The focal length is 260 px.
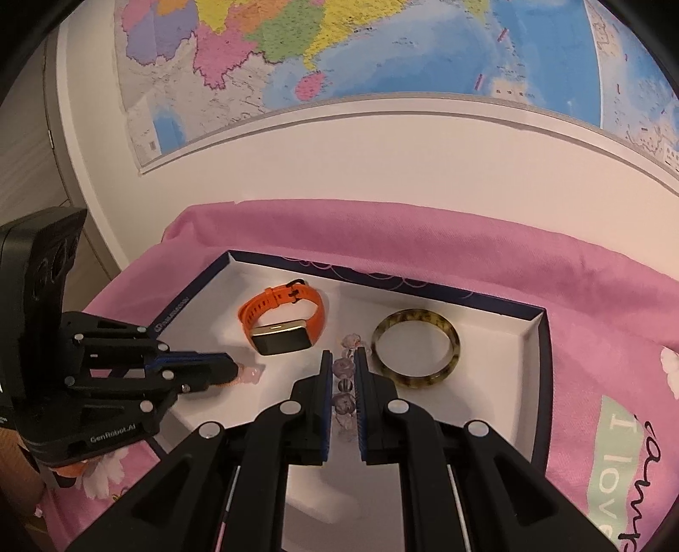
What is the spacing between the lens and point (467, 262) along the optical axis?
0.745 ft

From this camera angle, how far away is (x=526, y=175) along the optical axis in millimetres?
169

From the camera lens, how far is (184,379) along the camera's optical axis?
12.5cm

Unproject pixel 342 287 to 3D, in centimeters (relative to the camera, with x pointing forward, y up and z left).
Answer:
(21.3, 0.6, -0.1)

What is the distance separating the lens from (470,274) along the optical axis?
0.756 ft

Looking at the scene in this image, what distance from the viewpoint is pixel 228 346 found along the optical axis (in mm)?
200

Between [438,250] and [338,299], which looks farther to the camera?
[438,250]

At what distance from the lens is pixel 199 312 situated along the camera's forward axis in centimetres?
23.4

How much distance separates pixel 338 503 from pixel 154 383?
116mm

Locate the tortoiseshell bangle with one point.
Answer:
[416, 348]

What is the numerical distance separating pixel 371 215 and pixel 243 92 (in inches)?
8.70

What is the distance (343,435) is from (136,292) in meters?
0.35

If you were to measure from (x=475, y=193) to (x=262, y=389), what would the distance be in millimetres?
244

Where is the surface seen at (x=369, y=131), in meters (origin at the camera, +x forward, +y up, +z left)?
(0.214, 0.155, -0.028)

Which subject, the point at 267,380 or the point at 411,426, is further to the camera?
the point at 267,380

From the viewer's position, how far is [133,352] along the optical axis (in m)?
0.12

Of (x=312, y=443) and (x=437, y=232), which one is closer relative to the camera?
(x=312, y=443)

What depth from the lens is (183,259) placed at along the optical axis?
340 millimetres
